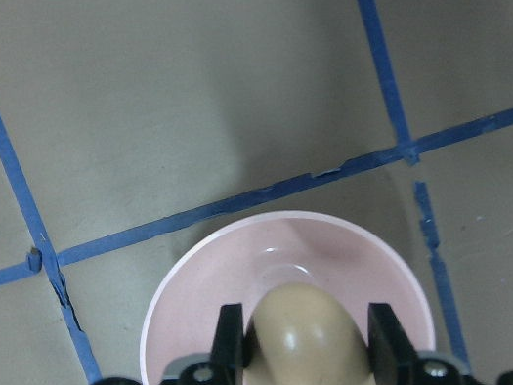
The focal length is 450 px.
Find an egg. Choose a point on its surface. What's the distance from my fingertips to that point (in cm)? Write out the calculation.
Where the fingertips would meet: pixel (304, 331), depth ~ 16.0 cm
Egg: pixel (305, 344), depth ~ 14.6 cm
Ahead = object depth - fingertip depth = 14.6 - 16.0 = -1.4 cm
Right of the fingertips ~ -0.1 cm
Down from the fingertips ~ -0.1 cm
Total distance = sqrt(ahead**2 + right**2 + down**2) = sqrt((-1.4)**2 + (-0.1)**2 + (-0.1)**2) = 1.4 cm
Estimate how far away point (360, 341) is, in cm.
15.4
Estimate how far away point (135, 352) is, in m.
0.31
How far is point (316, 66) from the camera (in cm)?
29.4
